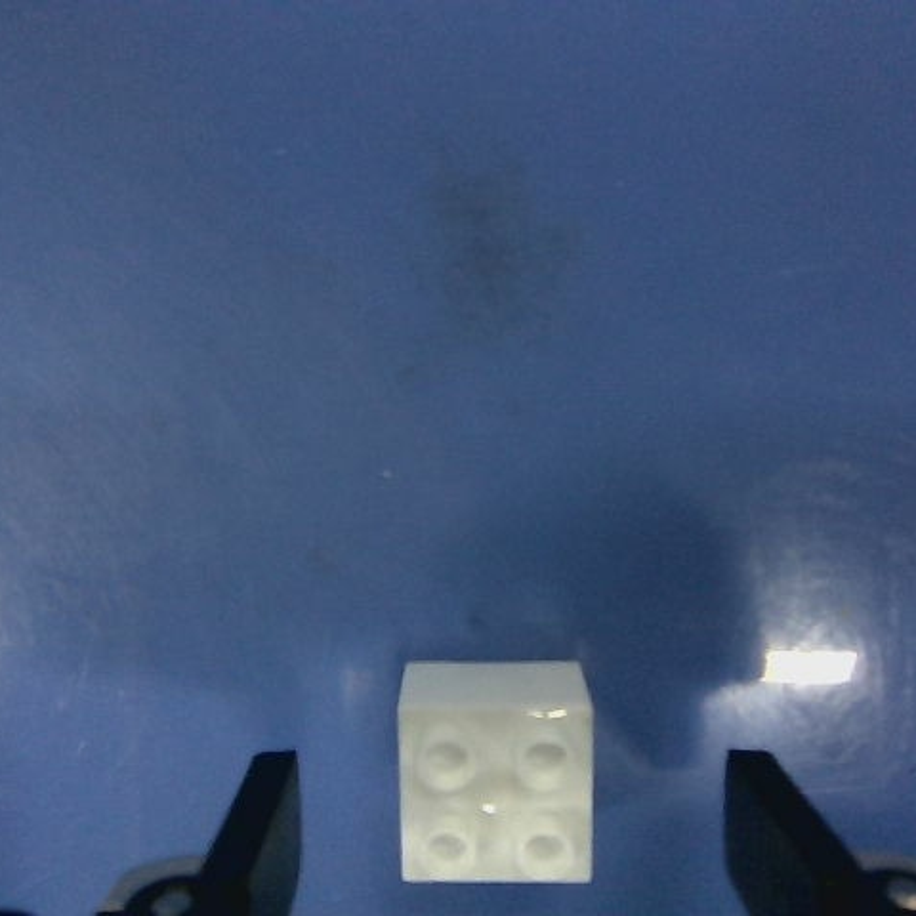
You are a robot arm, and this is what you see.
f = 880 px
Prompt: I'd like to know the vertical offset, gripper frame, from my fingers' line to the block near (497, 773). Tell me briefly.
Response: 0.4cm up in the wrist view.

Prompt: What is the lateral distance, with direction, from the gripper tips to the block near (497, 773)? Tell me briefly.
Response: 0.4cm left, approximately.

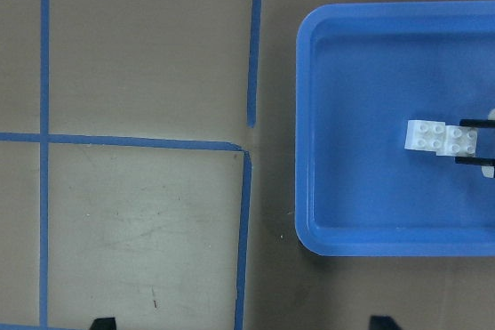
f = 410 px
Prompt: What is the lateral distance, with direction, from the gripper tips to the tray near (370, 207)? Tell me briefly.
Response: 16.6cm right, approximately.

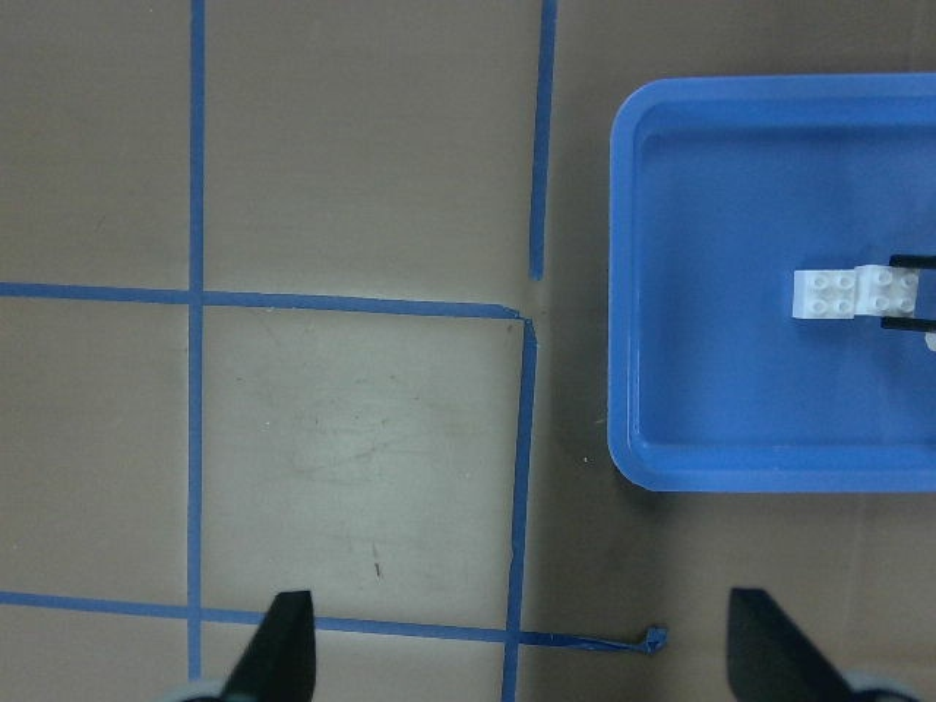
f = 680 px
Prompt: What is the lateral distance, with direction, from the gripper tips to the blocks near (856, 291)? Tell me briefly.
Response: 23.6cm right, approximately.

